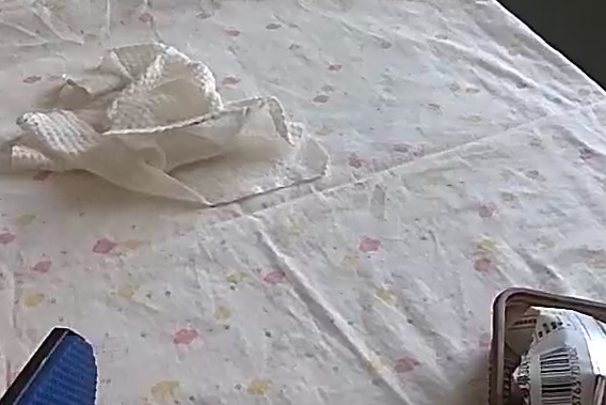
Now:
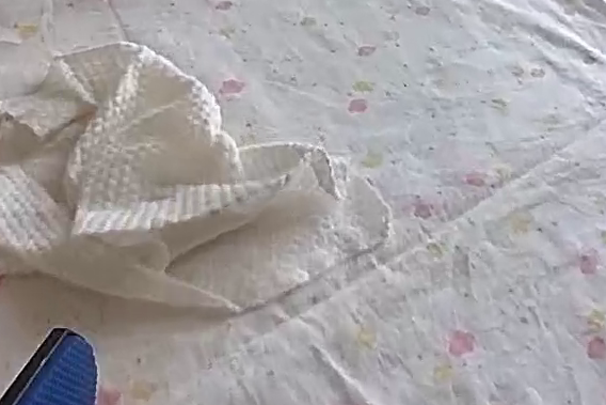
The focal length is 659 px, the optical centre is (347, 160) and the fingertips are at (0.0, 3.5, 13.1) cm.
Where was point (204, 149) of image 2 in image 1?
[200, 101]
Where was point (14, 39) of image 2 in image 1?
[79, 40]
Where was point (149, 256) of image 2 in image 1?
[152, 159]
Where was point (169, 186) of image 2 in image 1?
[173, 122]
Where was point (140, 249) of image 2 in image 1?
[147, 152]
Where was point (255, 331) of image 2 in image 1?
[218, 219]
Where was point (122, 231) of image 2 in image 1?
[137, 138]
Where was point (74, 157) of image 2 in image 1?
[112, 106]
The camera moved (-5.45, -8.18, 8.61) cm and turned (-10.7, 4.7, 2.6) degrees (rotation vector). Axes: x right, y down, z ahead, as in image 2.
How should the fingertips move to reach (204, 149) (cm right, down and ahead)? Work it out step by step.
Match in image 1: (200, 101)
Lens distortion: small
With the camera's turn undone = (200, 101) rotated by (10.7, -4.7, -2.6) degrees = (130, -21)
Parallax in y = -21 - 149 = -170 px
Pixels from centre = -21 - 160 = -181 px
Depth = (focal length * move down - pixels from centre * move ahead) / parallax = (659 * (-8.18) - (-181) * 8.61) / (-170) = (-5390.62 - (-1558.41)) / (-170) = -3832.21 / (-170) = 22.5 cm
Right of the camera = (x - centre x) * depth / focal length = (204 - 347) * 22.5 / 659 = -4.9 cm
Down from the camera = (y - centre y) * depth / focal length = (149 - 160) * 22.5 / 659 = -0.4 cm
Offset = (right, down, depth) - fingertips = (-4.9, -0.4, 22.5) - (0.0, 3.5, 13.1) = (-4.9, -3.9, 9.4) cm
Would closing now pinch that exact spot? no
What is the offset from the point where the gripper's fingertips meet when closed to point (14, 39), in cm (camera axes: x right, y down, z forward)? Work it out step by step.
Match in image 1: (79, 40)
Lens distortion: large, but it mostly cancels out here
With the camera's turn undone = (79, 40) rotated by (10.7, -4.7, -2.6) degrees = (-12, -86)
Parallax in y = -86 - 39 = -125 px
Pixels from centre = -86 - 160 = -246 px
Depth = (focal length * move down - pixels from centre * move ahead) / parallax = (659 * (-8.18) - (-246) * 8.61) / (-125) = (-5390.62 - (-2118.06)) / (-125) = -3272.56 / (-125) = 26.2 cm
Right of the camera ~ -14.8 cm
Down from the camera ~ -5.4 cm
Offset = (right, down, depth) - fingertips = (-14.8, -5.4, 26.2) - (0.0, 3.5, 13.1) = (-14.8, -8.9, 13.1) cm
Would closing now pinch that exact spot? no
